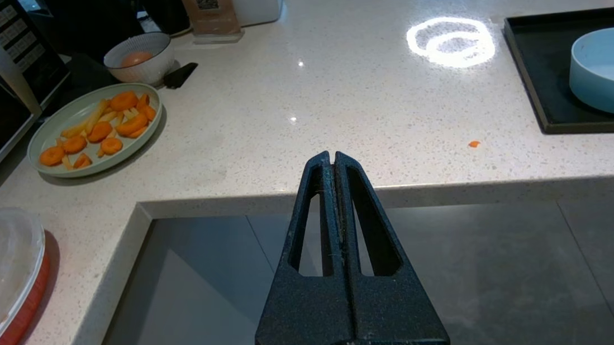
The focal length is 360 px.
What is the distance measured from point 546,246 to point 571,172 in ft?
3.106

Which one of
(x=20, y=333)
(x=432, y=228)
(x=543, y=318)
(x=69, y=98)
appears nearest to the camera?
(x=20, y=333)

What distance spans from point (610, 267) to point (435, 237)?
0.493 metres

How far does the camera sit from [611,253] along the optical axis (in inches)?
43.45

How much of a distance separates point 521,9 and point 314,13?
14.05 inches

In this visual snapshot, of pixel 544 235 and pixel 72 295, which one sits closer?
pixel 72 295

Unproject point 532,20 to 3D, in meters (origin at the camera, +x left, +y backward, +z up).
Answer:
(-0.334, -0.549, 0.226)

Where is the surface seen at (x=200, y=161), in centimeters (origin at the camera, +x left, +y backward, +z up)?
(13.8, -46.8, 1.5)

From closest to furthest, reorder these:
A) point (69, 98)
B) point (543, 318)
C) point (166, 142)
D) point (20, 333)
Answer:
point (20, 333) < point (166, 142) < point (69, 98) < point (543, 318)

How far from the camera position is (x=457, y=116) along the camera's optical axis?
45.4cm

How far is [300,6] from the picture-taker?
2.462 feet

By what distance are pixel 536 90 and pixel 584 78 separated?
0.048 meters

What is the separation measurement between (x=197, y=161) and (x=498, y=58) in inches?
17.31

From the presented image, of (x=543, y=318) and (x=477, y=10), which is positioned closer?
(x=477, y=10)

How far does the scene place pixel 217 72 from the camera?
617 millimetres

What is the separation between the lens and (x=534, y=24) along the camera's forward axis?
1.817 ft

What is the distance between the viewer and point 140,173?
0.469 m

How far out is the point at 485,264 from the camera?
3.749ft

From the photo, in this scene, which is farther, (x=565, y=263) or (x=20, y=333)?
(x=565, y=263)

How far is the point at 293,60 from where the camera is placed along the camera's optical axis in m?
0.605

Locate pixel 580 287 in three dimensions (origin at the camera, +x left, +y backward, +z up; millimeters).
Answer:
(-793, -1051, -335)

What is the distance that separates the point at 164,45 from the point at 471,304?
104.7 centimetres

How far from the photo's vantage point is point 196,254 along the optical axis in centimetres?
60.1
